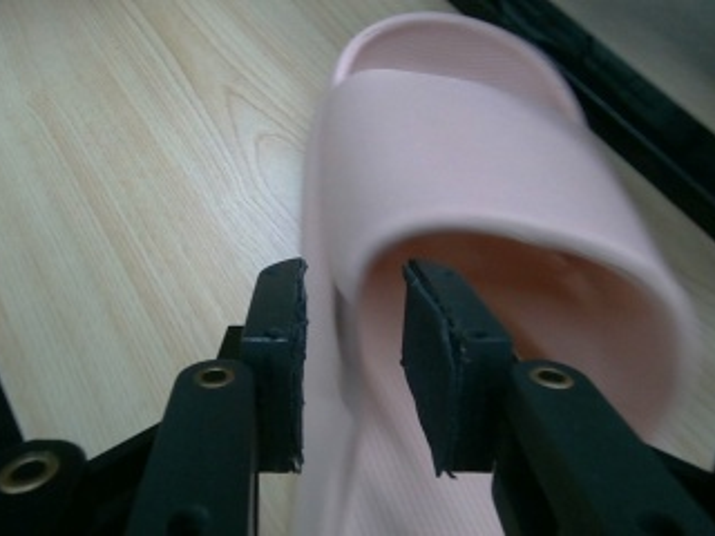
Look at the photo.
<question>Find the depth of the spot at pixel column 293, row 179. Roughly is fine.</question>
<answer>20cm</answer>
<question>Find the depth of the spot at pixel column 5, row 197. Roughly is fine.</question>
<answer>18cm</answer>
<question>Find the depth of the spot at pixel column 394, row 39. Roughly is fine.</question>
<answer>22cm</answer>
